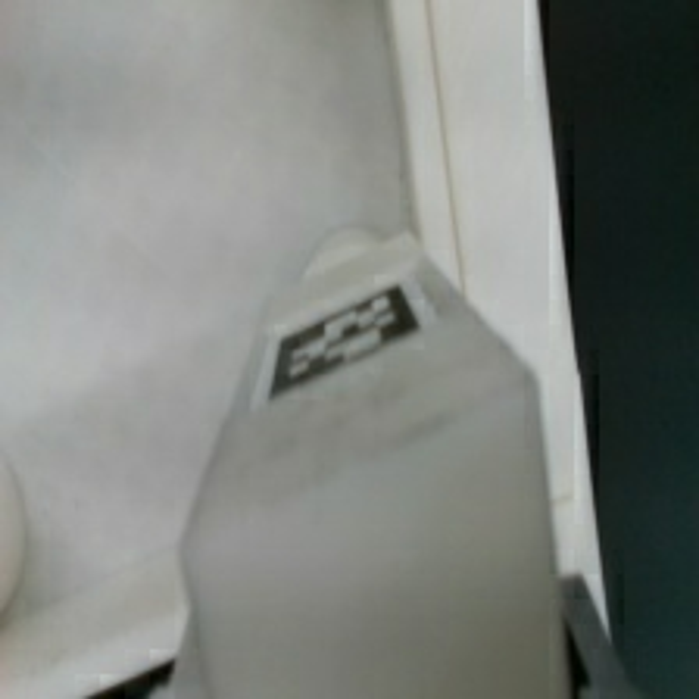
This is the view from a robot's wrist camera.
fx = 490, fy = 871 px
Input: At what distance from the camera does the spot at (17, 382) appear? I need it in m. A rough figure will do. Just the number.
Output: 0.13
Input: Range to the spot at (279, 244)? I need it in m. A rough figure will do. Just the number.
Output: 0.13
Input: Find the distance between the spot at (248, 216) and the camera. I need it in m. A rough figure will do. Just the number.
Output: 0.13
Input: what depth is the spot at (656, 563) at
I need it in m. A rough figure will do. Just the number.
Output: 0.14
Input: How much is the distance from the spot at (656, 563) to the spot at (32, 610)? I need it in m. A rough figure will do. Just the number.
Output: 0.18
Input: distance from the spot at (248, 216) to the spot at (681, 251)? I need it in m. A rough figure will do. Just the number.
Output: 0.11
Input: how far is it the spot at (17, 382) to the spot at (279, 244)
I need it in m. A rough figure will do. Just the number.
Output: 0.08
